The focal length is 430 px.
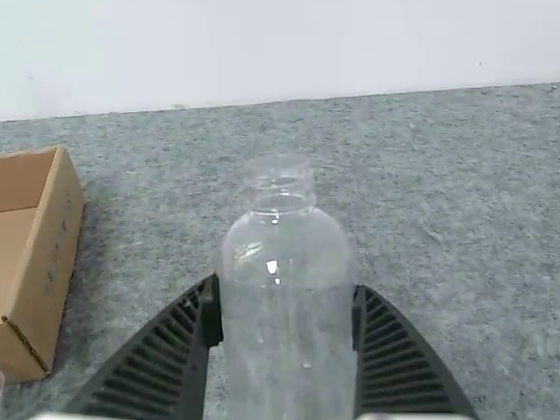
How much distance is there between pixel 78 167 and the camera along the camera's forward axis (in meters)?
0.393

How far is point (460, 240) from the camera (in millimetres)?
317

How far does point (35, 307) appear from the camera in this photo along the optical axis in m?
0.237

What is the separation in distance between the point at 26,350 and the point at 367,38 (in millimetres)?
395

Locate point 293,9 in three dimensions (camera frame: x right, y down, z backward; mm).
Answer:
(13, -192, -415)

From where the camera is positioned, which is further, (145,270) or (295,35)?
(295,35)

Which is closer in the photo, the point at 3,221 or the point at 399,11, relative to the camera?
the point at 3,221

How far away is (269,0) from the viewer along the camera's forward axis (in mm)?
409

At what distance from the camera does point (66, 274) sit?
0.946ft

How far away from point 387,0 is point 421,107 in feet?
0.372

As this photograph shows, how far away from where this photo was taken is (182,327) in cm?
10.5

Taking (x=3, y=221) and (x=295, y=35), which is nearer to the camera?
(x=3, y=221)

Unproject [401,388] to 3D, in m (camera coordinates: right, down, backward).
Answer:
(0.024, 0.036, -0.087)

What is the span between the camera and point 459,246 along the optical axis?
31.3cm

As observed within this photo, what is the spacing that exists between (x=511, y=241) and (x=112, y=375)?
304 millimetres

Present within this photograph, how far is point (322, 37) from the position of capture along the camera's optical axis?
437 mm

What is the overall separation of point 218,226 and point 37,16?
0.262m

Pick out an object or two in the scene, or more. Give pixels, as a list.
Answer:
- uncapped clear bottle (281, 248)
